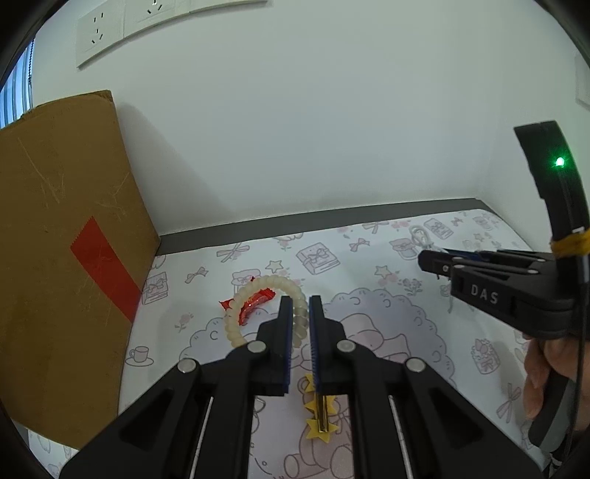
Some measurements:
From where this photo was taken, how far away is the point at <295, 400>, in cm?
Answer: About 13.7 centimeters.
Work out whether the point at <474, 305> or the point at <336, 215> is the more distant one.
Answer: The point at <336, 215>.
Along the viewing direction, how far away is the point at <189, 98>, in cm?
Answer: About 19.2 centimeters.
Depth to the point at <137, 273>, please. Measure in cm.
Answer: About 20.8 centimeters.
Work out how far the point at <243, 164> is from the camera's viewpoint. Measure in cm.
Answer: About 26.2 centimeters.
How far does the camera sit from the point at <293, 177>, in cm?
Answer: About 28.7 centimeters.
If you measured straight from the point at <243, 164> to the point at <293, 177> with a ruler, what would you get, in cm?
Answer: About 6.7 centimeters.
